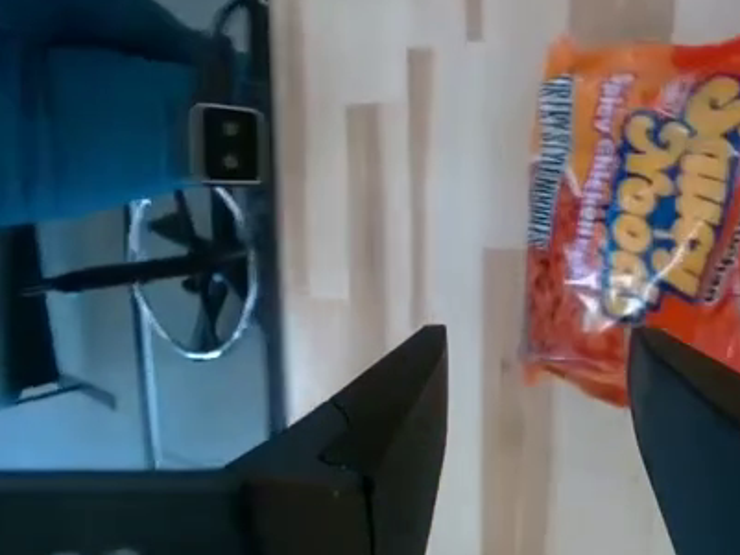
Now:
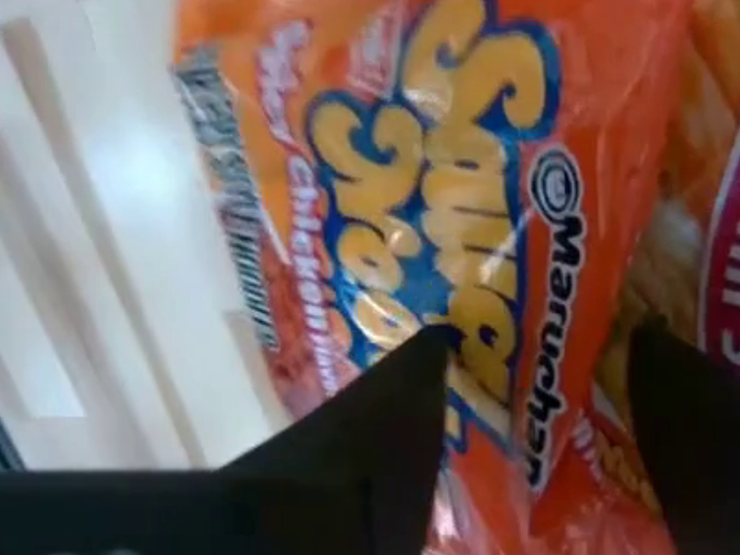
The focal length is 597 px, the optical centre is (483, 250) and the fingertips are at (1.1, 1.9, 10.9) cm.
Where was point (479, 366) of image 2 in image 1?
[684, 261]
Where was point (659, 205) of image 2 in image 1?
out of view
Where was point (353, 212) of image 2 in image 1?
[635, 170]
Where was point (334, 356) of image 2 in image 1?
[589, 251]
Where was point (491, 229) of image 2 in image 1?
[714, 187]
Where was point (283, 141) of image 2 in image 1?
[600, 129]
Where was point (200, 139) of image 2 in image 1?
[538, 122]
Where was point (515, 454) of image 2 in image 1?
[698, 300]
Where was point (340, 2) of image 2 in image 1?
[656, 70]
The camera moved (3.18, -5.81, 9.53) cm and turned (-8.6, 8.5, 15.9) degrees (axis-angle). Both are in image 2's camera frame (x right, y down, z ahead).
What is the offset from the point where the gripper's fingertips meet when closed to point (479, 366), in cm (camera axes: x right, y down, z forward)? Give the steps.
Same point in image 1: (684, 261)
Lens distortion: small
Without the rotation = (684, 261) rotated by (8.6, -8.5, -15.9) degrees = (576, 131)
Shift in y = 131 - 366 = -235 px
Pixels from centre = 131 - 250 = -119 px
Depth = (focal length · move down - pixels from centre · move ahead) / shift = (597 · (-5.81) - (-119) · 9.53) / (-235) = (-3468.57 - (-1134.07)) / (-235) = -2334.5 / (-235) = 9.9 cm
Right of the camera = (x - centre x) · depth / focal length = (479 - 483) · 9.9 / 597 = -0.1 cm
Down from the camera = (y - centre y) · depth / focal length = (366 - 250) · 9.9 / 597 = 1.9 cm
Offset = (right, down, depth) - fingertips = (-0.1, 1.9, 9.9) - (1.1, 1.9, 10.9) = (-1.2, 0.0, -1.0) cm
Between the fingers? yes
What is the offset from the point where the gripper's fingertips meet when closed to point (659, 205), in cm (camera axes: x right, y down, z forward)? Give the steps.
Same point in image 1: out of view, so can't triangulate
Depth by eye ≈ 9.3 cm
Right of the camera = (x - centre x) · depth / focal length = (659 - 483) · 9.3 / 597 = 2.7 cm
Down from the camera = (y - centre y) · depth / focal length = (205 - 250) · 9.3 / 597 = -0.7 cm
Offset = (right, down, depth) - fingertips = (2.7, -0.7, 9.3) - (1.1, 1.9, 10.9) = (1.6, -2.6, -1.6) cm
Between the fingers? no
